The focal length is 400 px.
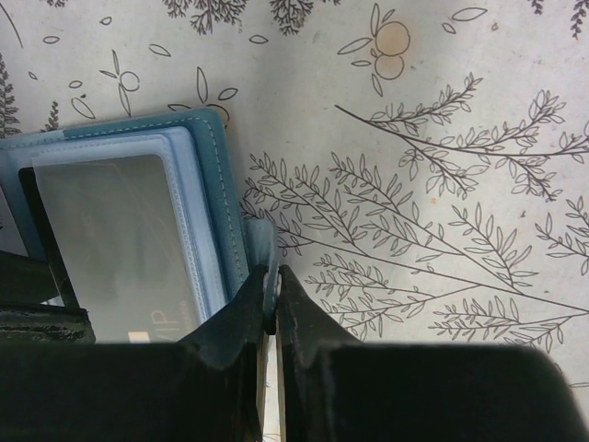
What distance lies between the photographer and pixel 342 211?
0.141 metres

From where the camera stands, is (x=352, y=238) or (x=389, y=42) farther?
(x=352, y=238)

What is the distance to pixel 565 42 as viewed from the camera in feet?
0.388

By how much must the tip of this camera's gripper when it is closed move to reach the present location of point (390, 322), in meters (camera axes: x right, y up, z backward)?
(0.045, -0.019, -0.006)

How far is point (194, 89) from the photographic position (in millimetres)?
131

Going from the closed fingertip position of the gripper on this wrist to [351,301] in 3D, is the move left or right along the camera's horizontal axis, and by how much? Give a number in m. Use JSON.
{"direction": "right", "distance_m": 0.030}

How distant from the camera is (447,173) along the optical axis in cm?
13.4

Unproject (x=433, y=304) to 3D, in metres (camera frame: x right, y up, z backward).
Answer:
(0.052, -0.031, -0.151)

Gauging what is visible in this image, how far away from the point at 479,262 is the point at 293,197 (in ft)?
0.229

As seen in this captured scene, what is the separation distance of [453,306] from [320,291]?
0.049 metres

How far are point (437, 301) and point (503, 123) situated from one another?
66 millimetres

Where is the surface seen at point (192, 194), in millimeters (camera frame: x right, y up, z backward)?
(-34, 9, -130)

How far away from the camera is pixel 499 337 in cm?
15.3

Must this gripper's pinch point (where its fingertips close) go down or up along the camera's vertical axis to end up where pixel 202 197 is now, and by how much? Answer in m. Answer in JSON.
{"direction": "up", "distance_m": 0.028}

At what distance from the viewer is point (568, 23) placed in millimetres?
117

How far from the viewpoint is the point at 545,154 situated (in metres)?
0.129

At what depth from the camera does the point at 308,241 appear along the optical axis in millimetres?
146

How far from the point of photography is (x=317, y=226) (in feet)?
0.472

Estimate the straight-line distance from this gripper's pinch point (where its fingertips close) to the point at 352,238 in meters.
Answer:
0.032

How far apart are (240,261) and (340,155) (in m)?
0.051

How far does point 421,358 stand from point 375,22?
11.3 cm

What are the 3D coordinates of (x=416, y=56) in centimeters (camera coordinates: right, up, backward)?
(3.7, 5.0, -12.3)

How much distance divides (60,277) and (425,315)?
0.461 feet
